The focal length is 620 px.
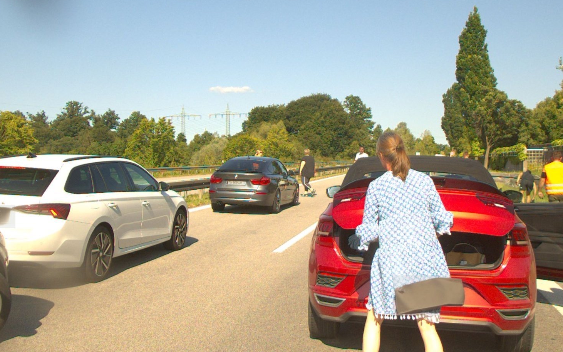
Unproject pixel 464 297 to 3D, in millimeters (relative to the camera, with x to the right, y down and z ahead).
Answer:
(1132, 719, 3921)

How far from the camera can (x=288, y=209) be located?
1791cm

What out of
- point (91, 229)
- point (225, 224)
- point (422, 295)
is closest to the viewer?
point (422, 295)

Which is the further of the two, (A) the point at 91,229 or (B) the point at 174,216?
(B) the point at 174,216

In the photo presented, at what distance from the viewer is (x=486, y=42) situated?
60.3m

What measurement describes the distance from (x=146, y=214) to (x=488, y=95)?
44.2 meters

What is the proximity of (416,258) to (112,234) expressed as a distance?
491cm

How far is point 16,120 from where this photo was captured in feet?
143

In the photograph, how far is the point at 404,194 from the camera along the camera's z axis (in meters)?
3.97

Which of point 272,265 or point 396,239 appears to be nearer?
point 396,239

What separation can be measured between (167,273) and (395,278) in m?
4.37

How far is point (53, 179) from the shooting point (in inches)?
269

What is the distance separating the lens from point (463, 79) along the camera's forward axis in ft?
196

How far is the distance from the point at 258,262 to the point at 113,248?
2.27 meters

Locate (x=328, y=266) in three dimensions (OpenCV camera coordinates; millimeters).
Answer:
(353, 657, 4759)

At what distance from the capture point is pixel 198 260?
910 centimetres

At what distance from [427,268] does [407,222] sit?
0.29 m

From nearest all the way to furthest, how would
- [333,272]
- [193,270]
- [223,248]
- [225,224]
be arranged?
[333,272] → [193,270] → [223,248] → [225,224]

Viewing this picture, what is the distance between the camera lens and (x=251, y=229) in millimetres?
12916

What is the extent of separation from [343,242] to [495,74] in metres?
59.4

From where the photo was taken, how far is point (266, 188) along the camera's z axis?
16.2 meters

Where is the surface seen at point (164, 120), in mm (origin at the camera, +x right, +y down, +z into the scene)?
(-13953, -6254, 73469)

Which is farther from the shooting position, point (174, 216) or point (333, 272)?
point (174, 216)
